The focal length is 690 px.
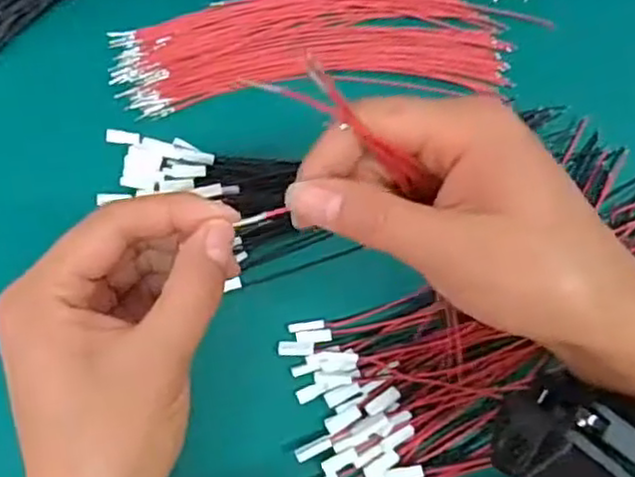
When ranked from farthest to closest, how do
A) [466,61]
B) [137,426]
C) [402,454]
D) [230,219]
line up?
[466,61], [402,454], [230,219], [137,426]

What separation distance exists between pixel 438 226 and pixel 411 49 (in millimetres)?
232

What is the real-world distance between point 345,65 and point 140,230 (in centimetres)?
23.1

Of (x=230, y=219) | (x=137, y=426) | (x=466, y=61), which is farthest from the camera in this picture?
(x=466, y=61)

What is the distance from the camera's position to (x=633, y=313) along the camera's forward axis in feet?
0.77

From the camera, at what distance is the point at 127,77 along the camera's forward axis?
1.337 feet

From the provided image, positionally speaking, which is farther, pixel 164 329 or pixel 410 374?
pixel 410 374

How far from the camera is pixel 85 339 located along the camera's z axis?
0.703 feet

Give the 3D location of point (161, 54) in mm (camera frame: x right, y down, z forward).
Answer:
(-96, -113, 419)

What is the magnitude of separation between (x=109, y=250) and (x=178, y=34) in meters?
0.23

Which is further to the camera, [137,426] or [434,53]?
[434,53]

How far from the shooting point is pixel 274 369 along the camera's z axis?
0.38m

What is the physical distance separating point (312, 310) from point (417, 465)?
0.320 feet

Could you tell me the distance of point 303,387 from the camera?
0.37m

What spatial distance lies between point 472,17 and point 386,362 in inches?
8.67

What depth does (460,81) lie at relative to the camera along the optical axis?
42.7 cm

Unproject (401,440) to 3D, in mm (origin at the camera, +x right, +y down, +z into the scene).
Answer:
(44, 107, 369)

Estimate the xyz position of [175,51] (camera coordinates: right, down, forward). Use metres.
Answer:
(-0.088, -0.115, 0.420)

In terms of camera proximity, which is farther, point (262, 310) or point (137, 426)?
point (262, 310)

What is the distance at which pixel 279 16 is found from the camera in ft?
1.41

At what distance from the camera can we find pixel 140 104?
40.7 cm

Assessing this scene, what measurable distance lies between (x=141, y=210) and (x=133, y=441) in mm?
76

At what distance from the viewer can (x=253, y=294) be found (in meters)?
0.39
